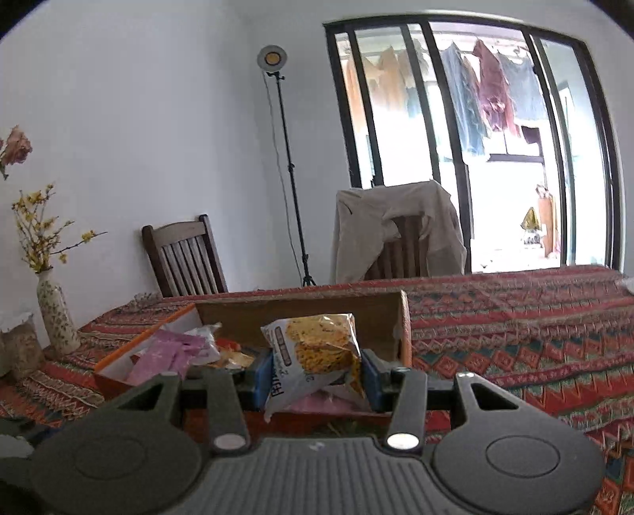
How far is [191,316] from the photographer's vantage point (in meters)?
0.438

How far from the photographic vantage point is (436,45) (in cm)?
143.0

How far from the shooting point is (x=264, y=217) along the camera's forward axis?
189.1cm

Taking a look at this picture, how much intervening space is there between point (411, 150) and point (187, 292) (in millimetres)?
1693

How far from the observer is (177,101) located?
1011mm

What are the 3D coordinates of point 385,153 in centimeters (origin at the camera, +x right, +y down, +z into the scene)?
(46.5, -90.7, 183.1)

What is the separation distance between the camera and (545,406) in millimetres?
197

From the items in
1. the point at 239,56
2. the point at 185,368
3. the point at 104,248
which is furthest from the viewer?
the point at 239,56

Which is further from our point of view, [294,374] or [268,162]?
[268,162]

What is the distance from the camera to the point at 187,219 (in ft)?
3.720

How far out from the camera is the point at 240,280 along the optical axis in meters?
1.550

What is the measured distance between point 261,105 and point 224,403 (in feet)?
6.974

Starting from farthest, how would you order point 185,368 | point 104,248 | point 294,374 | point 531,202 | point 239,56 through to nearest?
1. point 531,202
2. point 239,56
3. point 104,248
4. point 185,368
5. point 294,374

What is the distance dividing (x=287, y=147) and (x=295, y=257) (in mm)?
699

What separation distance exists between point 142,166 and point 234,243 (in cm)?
70.6

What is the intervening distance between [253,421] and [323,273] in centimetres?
177.5

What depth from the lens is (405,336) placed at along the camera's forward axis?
9.89 inches

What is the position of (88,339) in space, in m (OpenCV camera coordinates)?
(-0.526, 0.123, 0.520)

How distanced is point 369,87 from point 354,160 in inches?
23.86

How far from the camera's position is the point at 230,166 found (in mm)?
1493

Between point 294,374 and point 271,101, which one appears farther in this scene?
point 271,101

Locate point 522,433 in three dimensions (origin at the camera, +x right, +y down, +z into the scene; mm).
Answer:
(48, 35, 50)
